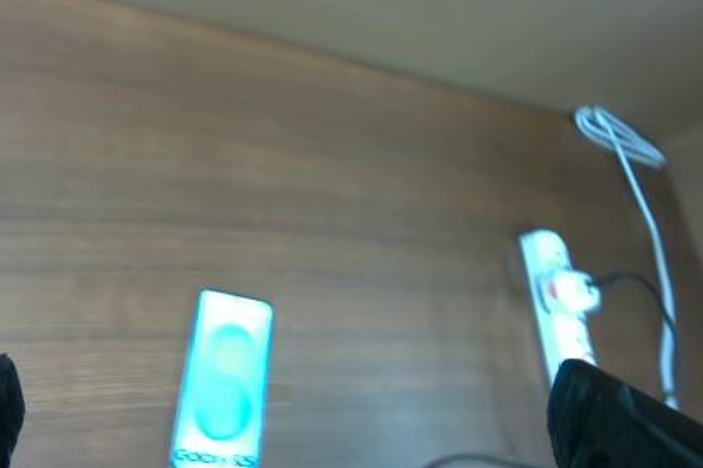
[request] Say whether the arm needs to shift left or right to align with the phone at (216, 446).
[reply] left
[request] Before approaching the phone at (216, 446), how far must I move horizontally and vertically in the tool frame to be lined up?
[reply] left 61 mm; down 300 mm
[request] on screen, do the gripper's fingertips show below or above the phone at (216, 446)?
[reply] above
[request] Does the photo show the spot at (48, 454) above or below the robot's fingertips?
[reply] below
